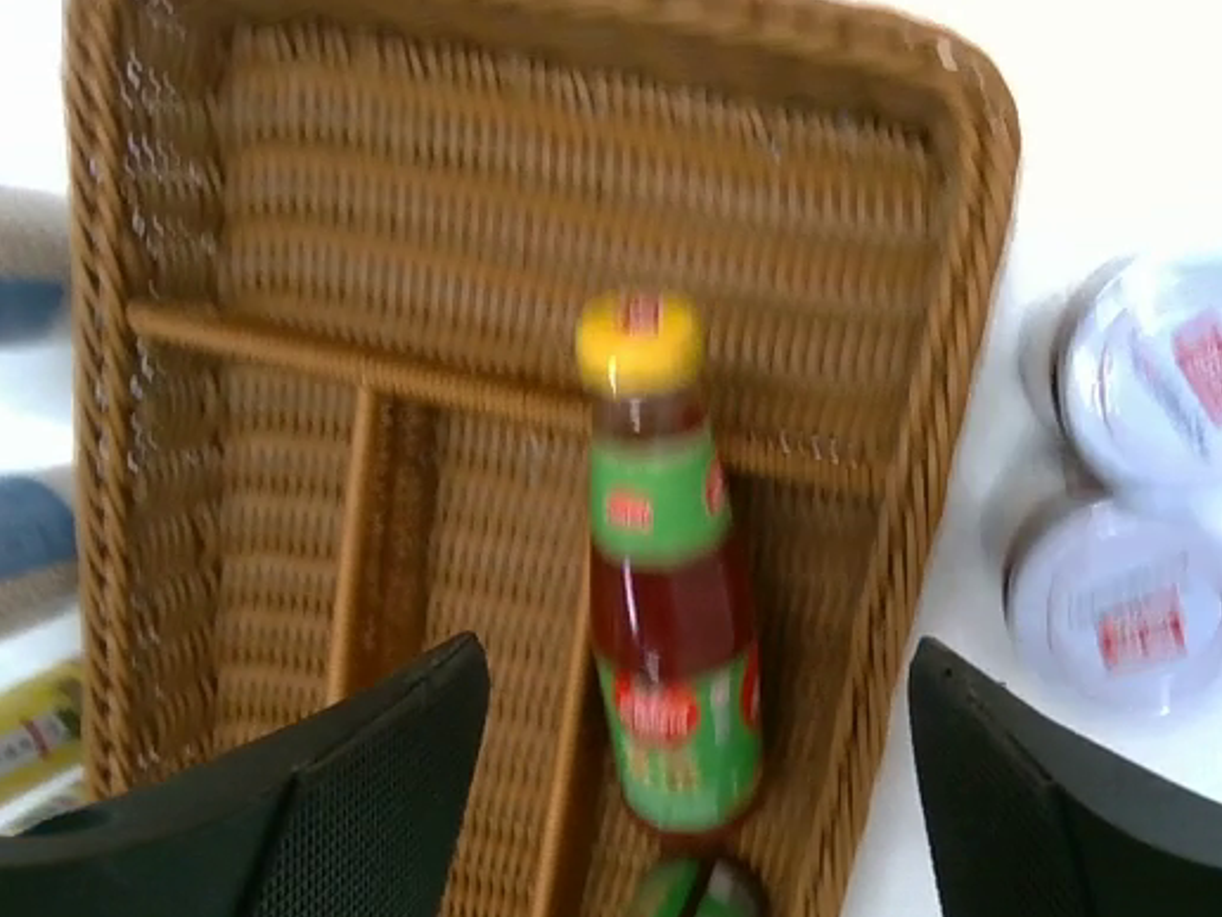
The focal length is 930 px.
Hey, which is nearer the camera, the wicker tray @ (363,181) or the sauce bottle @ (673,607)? Should be the sauce bottle.
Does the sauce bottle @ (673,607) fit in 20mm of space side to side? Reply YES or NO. NO
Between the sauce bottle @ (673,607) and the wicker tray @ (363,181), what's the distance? They're about 20.2cm apart.
